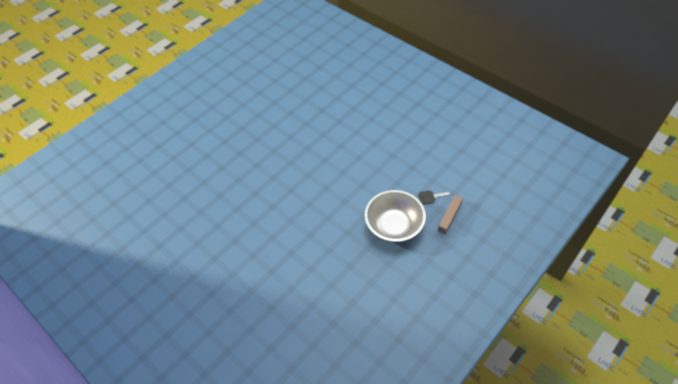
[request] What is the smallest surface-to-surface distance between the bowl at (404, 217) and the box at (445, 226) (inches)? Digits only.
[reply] 1.0
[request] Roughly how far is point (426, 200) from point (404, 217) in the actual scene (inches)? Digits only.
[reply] 2.1
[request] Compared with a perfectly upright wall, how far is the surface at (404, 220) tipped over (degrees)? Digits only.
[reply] 89
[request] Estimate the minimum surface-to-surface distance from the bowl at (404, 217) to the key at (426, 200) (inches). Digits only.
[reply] 1.0
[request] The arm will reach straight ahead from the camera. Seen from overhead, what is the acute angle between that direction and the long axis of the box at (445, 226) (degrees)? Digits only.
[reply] 33
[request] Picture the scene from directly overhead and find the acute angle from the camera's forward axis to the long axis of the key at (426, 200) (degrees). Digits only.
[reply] 84
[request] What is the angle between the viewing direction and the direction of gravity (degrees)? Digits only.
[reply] 35
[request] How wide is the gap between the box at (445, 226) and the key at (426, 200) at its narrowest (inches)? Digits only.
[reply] 0.5
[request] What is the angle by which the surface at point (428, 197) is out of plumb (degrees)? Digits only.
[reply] 90
